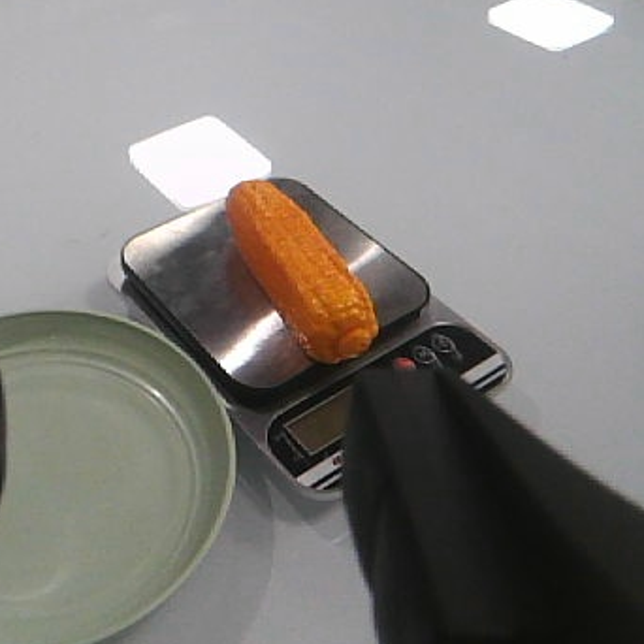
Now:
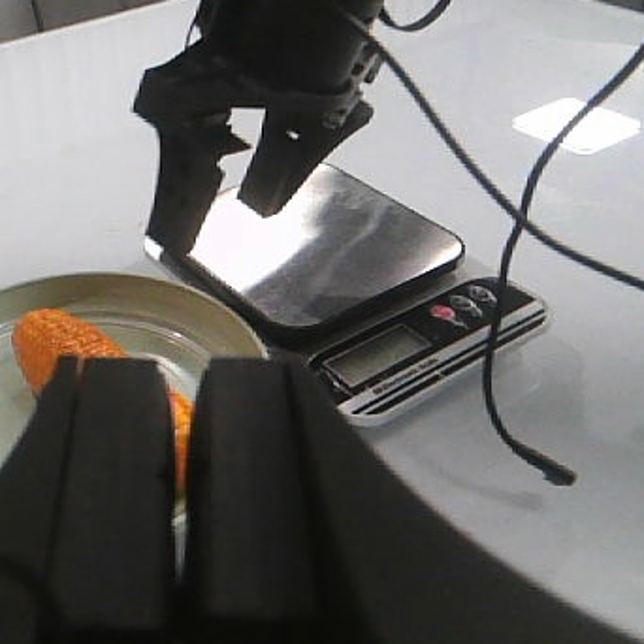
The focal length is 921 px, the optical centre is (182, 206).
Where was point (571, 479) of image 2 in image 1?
hidden
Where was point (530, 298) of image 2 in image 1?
[491, 350]
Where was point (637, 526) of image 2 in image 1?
hidden
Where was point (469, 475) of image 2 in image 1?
hidden
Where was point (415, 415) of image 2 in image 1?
hidden
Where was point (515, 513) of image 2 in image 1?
hidden
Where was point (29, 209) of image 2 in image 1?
out of view
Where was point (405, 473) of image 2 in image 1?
hidden
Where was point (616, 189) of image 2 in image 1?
[585, 203]
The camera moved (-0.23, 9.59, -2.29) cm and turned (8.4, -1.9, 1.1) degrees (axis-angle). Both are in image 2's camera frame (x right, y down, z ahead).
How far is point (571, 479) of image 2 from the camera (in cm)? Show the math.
Same point in image 1: hidden, so can't triangulate
Estimated depth ≈ 41.9 cm
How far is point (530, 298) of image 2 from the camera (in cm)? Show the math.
Same point in image 1: (491, 350)
Lens distortion: small
With the camera's turn undone = (491, 350) rotated by (-8.4, 1.9, -1.1) degrees = (541, 489)
Disparity in y = 489 − 298 = 191 px
Pixels from centre = 489 − 206 = 283 px
Depth = (focal length × move down − pixels from centre × move ahead) ÷ disparity = (921 × 9.59 − 283 × (-2.29)) ÷ 191 = (8832.39 − (-648.07)) ÷ 191 = 9480.46 ÷ 191 = 49.6 cm
